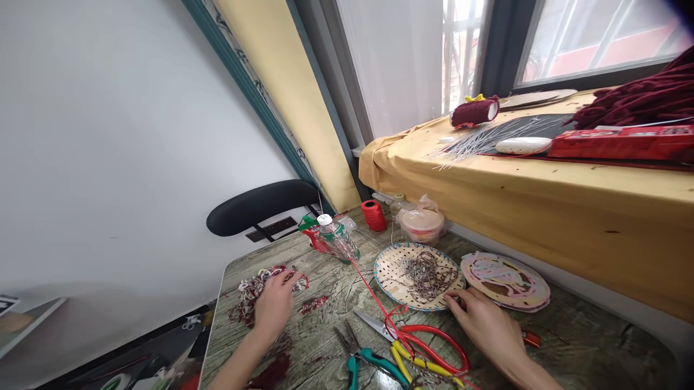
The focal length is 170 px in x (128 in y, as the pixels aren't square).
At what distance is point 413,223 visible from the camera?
0.38 meters

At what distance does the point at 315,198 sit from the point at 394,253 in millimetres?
569

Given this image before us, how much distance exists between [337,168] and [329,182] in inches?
2.85

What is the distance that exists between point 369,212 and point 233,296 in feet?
1.68

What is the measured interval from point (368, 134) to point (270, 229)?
0.85m

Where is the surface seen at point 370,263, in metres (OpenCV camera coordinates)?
(0.066, 0.251, 0.476)

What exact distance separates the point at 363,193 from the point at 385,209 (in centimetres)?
13.1

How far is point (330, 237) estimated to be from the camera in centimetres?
39.5

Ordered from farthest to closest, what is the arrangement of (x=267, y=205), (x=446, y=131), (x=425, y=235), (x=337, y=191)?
1. (x=267, y=205)
2. (x=337, y=191)
3. (x=446, y=131)
4. (x=425, y=235)

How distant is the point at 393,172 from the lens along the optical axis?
0.44 metres

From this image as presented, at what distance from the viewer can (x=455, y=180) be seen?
30.7 centimetres

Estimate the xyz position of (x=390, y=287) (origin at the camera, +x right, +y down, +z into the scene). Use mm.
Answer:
(99, 278, 387)

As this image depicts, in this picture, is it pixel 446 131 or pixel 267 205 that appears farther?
pixel 267 205

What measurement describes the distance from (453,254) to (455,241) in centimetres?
5.5

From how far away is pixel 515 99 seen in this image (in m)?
0.54

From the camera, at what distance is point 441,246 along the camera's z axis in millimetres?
472

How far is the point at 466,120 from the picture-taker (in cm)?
44.0

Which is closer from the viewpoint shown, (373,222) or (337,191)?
(373,222)

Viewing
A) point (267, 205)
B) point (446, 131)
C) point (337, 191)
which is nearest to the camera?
point (446, 131)

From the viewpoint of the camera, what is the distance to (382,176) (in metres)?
0.53

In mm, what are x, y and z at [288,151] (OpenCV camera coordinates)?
(-230, -228, 668)

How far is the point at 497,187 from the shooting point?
0.830ft

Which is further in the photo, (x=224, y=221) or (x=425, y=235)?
(x=224, y=221)
